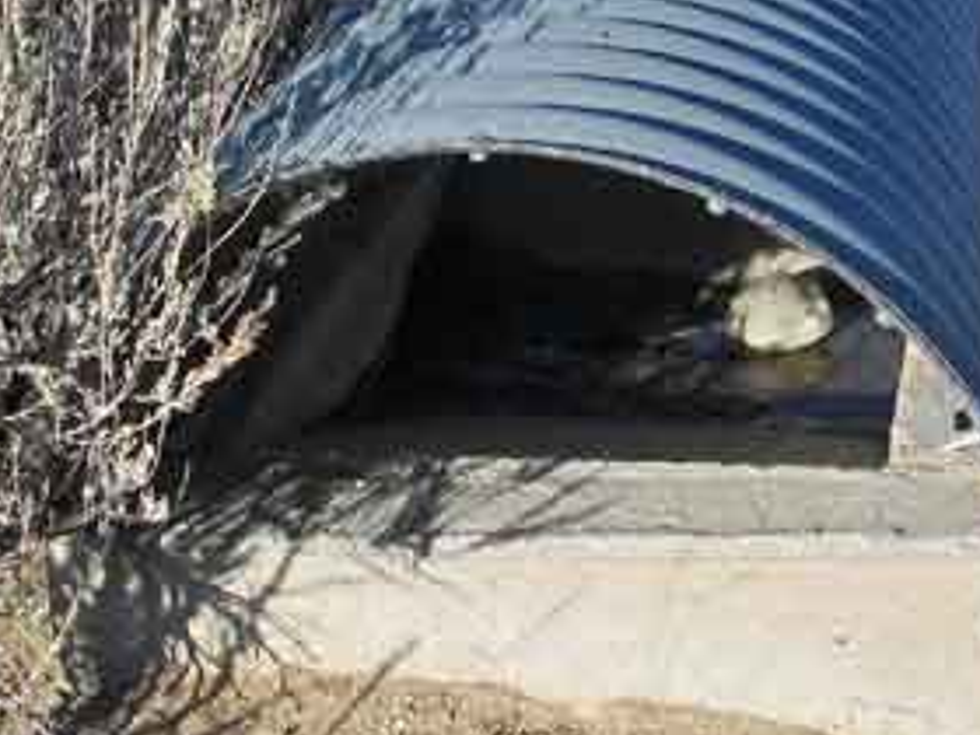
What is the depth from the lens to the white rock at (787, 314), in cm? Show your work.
Edges: (727, 316), (834, 316)
Physical span across the line of sight: about 32.9 cm
Apparent span = 834 - 727 = 107 px
Focal length: about 2120 px
Distance from the camera = focal length * physical span / apparent span = 2120 * 32.9 / 107 = 651.9 cm
